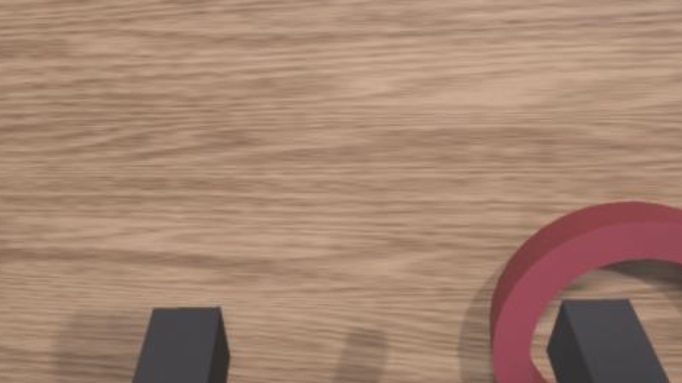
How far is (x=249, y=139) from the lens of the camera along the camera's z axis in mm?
248

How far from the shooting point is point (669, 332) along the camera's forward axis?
0.781 ft

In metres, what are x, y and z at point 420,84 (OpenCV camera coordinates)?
(0.030, -0.041, 0.229)

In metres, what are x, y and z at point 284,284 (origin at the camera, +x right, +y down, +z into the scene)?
(-0.024, 0.040, 0.262)

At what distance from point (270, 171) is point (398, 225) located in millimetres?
57

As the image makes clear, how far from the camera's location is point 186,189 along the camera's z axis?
25.9 cm

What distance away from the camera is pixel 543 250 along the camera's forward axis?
218 mm

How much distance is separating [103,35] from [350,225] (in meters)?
0.128

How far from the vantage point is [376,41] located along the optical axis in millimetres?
228

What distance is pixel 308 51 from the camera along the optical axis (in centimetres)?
23.4

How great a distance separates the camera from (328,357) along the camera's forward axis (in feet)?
0.879

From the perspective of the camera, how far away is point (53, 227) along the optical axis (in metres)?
0.276

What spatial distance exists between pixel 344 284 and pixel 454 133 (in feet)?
0.257

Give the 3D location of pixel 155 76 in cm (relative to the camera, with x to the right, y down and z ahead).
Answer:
(-7.6, -4.7, 24.8)

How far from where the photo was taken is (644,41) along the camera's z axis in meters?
0.212
